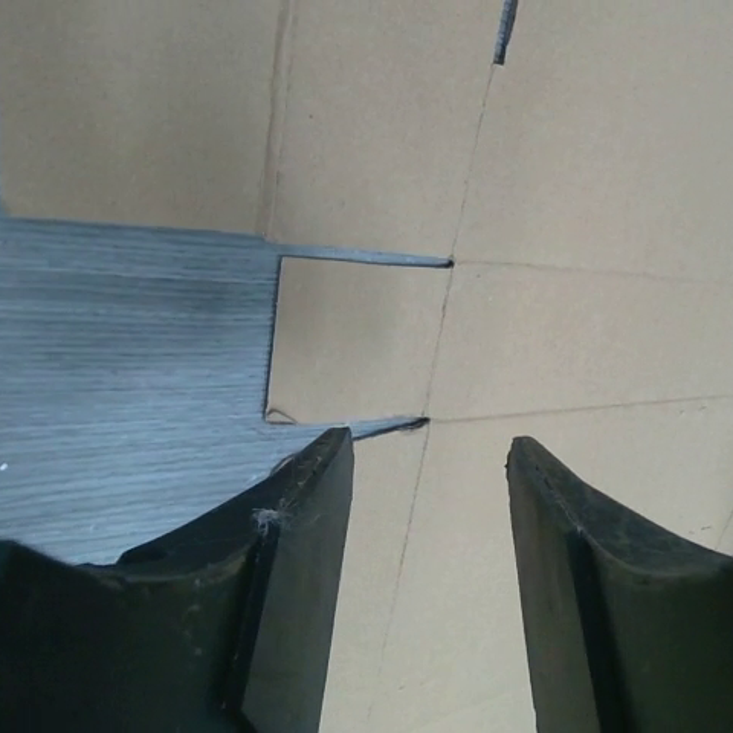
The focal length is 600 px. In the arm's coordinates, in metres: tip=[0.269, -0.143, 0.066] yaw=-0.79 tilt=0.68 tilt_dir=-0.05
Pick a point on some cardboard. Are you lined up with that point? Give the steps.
Cardboard: at (356, 335)
Spot straight below the gripper: (337, 356)
Error right in the image ≈ 0.006 m
Error up in the image ≈ 0.006 m
Image right, in the arm's axes = (cos(yaw), sin(yaw)) = (cos(-0.79), sin(-0.79)) = (0.704, -0.710)
Image up, in the arm's axes = (-sin(yaw), cos(yaw)) = (0.710, 0.704)
Move = error right * image right + error up * image up = 0.006 * (0.704, -0.710) + 0.006 * (0.710, 0.704) = (0.008, 0.000) m
New position = tip + move = (0.269, -0.143) + (0.008, 0.000) = (0.277, -0.143) m
Length of the move = sqrt(0.008^2 + 0.000^2) = 0.008 m
Lined up (within 0.02 m)? 0.008 < 0.02, so yes
